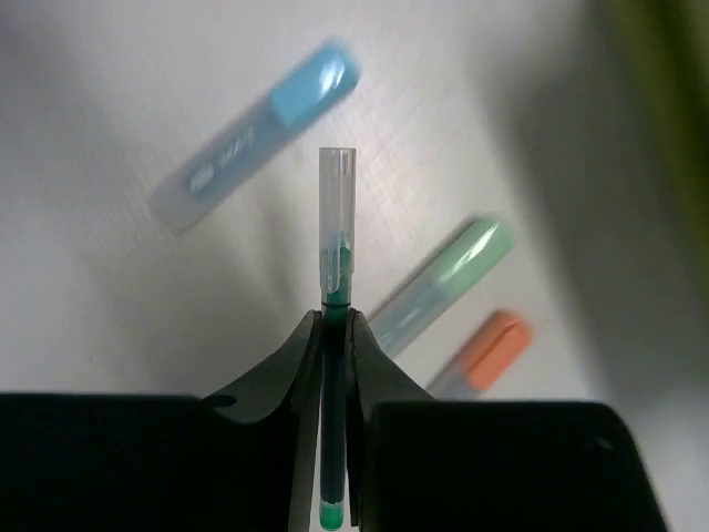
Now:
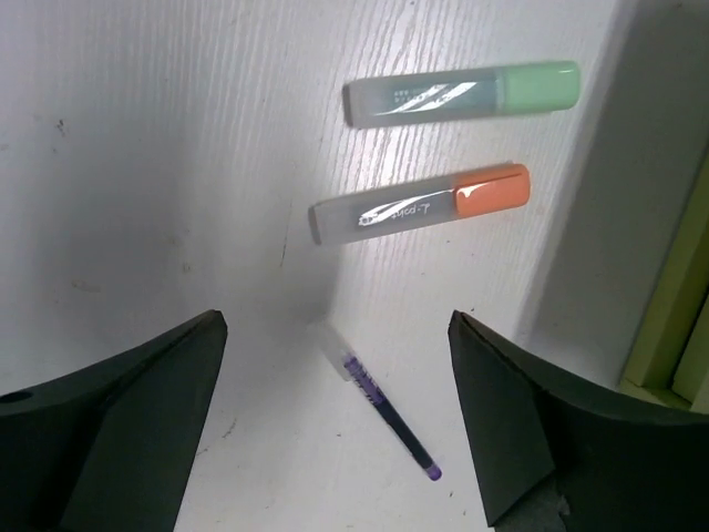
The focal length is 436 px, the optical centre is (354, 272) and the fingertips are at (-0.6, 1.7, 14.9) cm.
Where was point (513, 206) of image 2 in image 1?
[523, 350]
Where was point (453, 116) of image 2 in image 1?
[418, 332]
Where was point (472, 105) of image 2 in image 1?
[425, 313]
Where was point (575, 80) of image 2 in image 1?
[501, 233]
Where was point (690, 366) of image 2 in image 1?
out of view
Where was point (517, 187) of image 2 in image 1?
[516, 339]
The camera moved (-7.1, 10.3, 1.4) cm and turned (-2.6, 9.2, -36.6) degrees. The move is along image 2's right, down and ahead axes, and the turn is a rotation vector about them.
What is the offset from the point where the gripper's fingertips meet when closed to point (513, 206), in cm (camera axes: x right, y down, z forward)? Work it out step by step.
In image 1: (523, 350)
Lens distortion: small
With the camera's turn undone = (523, 350) rotated by (2.6, -9.2, 36.6) degrees = (381, 389)
Disparity in y = 389 − 206 = 183 px
Pixels from centre = 389 − 272 = 117 px
Depth = (focal length × move down − pixels from centre × move ahead) / disparity = (436 × 10.3 − 117 × 1.4) / 183 = (4490.8 − 163.8) / 183 = 4327 / 183 = 23.6 cm
Right of the camera = (x − centre x) × depth / focal length = (513 − 354) × 23.6 / 436 = 8.6 cm
Down from the camera = (y − centre y) × depth / focal length = (206 − 272) × 23.6 / 436 = -3.6 cm
From the fingertips = (right, down, depth) − fingertips = (8.6, -3.6, 23.6) − (-0.6, 1.7, 14.9) = (9.2, -5.3, 8.7) cm
Between the fingers? no
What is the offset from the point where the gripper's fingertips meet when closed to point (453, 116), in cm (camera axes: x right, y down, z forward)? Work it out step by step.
In image 1: (418, 332)
Lens distortion: small
With the camera's turn undone = (418, 332) rotated by (2.6, -9.2, 36.6) degrees = (310, 318)
Disparity in y = 318 − 116 = 202 px
Pixels from centre = 318 − 272 = 46 px
Depth = (focal length × move down − pixels from centre × move ahead) / disparity = (436 × 10.3 − 46 × 1.4) / 202 = (4490.8 − 64.4) / 202 = 4426.4 / 202 = 21.9 cm
Right of the camera = (x − centre x) × depth / focal length = (453 − 354) × 21.9 / 436 = 5.0 cm
Down from the camera = (y − centre y) × depth / focal length = (116 − 272) × 21.9 / 436 = -7.8 cm
From the fingertips = (right, down, depth) − fingertips = (5.0, -7.8, 21.9) − (-0.6, 1.7, 14.9) = (5.6, -9.5, 7.0) cm
Between the fingers? no
